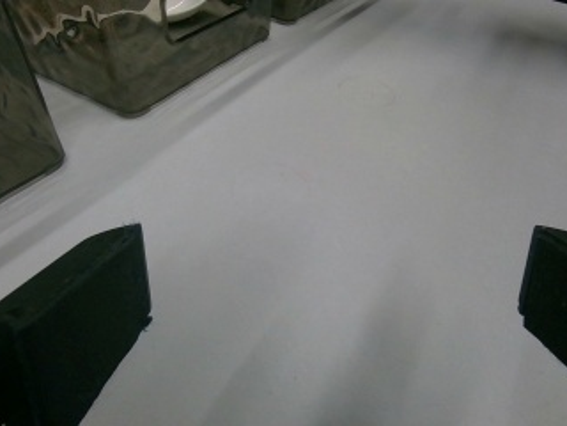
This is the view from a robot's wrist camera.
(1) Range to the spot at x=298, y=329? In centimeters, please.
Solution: Close to 14.7 cm.
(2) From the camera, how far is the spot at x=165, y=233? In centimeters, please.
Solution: The camera is 17.2 cm from the spot at x=165, y=233.
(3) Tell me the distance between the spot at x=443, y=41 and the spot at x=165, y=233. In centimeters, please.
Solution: Best guess: 30.2 cm.
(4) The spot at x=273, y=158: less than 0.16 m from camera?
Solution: No.
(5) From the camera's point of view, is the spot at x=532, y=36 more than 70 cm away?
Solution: No.
